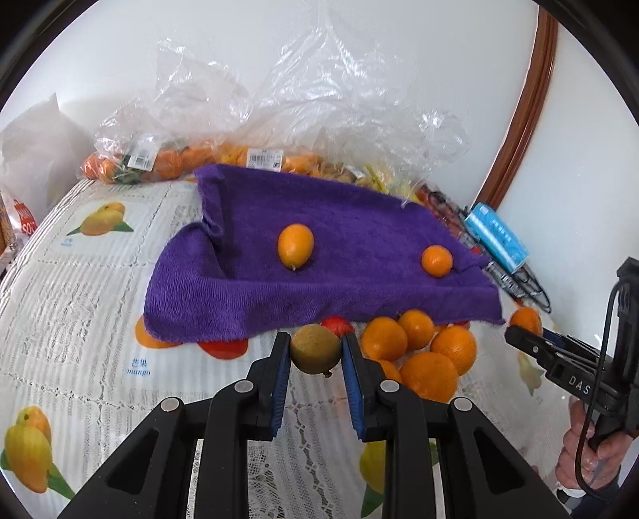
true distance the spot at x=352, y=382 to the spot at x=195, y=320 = 4.1 inches.
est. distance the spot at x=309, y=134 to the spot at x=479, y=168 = 22.1 inches.
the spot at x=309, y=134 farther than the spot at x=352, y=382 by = 9.1 inches.
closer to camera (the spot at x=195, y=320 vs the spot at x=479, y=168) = The spot at x=195, y=320.
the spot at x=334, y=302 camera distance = 6.6 inches.
